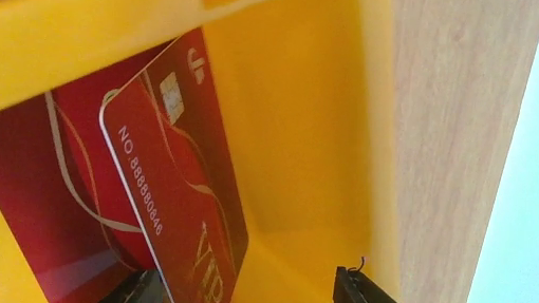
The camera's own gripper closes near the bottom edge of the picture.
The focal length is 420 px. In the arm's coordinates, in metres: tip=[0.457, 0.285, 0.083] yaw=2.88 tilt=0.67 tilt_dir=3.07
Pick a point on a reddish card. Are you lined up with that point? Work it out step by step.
Reddish card: at (161, 122)
Going straight down, the gripper lands at: (200, 250)
Gap right in the image ≈ -0.009 m
Gap up in the image ≈ 0.038 m
Image right, in the arm's axes = (cos(yaw), sin(yaw)) = (cos(2.88), sin(2.88)) = (-0.966, 0.259)
Image up, in the arm's axes = (-sin(yaw), cos(yaw)) = (-0.259, -0.966)
Move = gap right × image right + gap up × image up = -0.009 × (-0.966, 0.259) + 0.038 × (-0.259, -0.966) = (-0.001, -0.039) m
Target = tip + move = (0.457, 0.285) + (-0.001, -0.039) = (0.456, 0.246) m
Length of the move = √((-0.001)² + (-0.039)²) = 0.039 m
Lined up (within 0.02 m)? 0.039 ≥ 0.02, so no
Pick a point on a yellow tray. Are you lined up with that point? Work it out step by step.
Yellow tray: at (266, 25)
Going straight down, the gripper lands at: (200, 250)
Gap right in the image ≈ 0.010 m
Gap up in the image ≈ 0.059 m
Image right, in the arm's axes = (cos(yaw), sin(yaw)) = (cos(2.88), sin(2.88)) = (-0.966, 0.259)
Image up, in the arm's axes = (-sin(yaw), cos(yaw)) = (-0.259, -0.966)
Move = gap right × image right + gap up × image up = 0.010 × (-0.966, 0.259) + 0.059 × (-0.259, -0.966) = (-0.025, -0.054) m
Target = tip + move = (0.457, 0.285) + (-0.025, -0.054) = (0.432, 0.231) m
Length of the move = √((-0.025)² + (-0.054)²) = 0.060 m
Lined up (within 0.02 m)? 0.060 ≥ 0.02, so no
